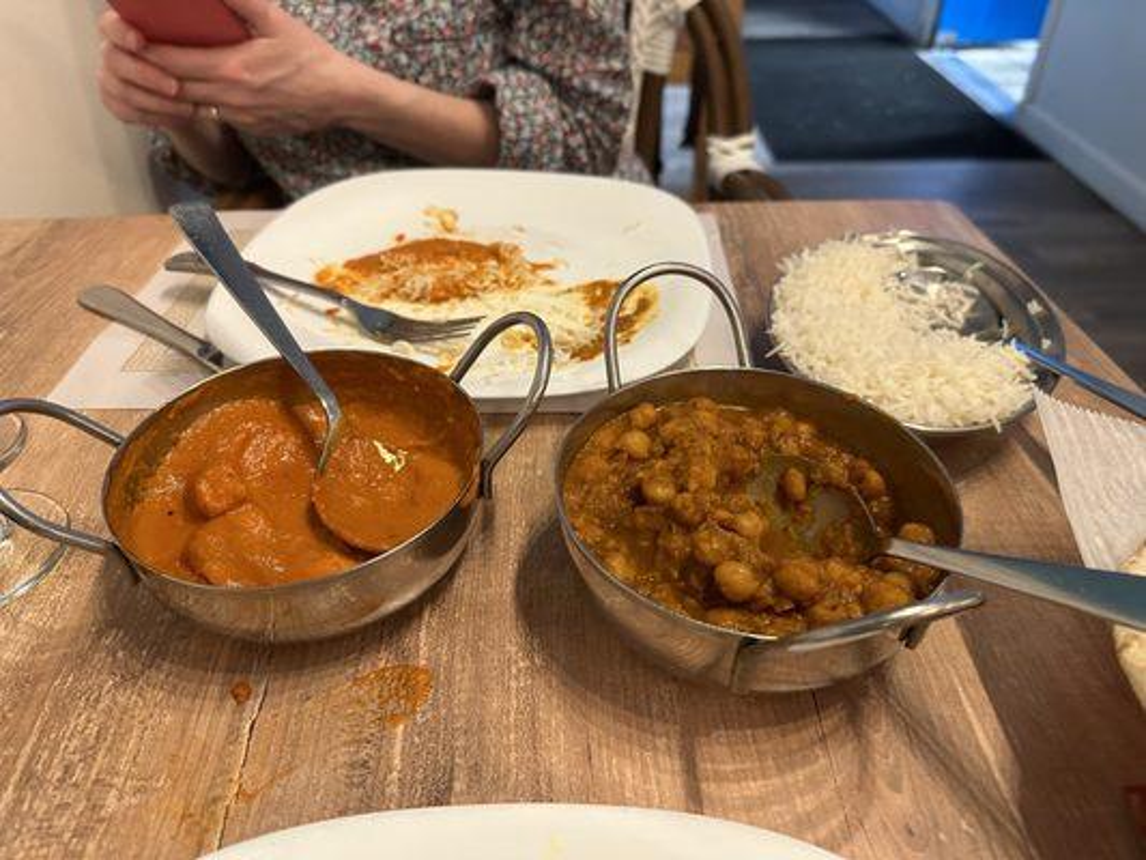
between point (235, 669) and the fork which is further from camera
fork

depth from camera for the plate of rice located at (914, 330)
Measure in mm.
570

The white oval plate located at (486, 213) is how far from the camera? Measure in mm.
692

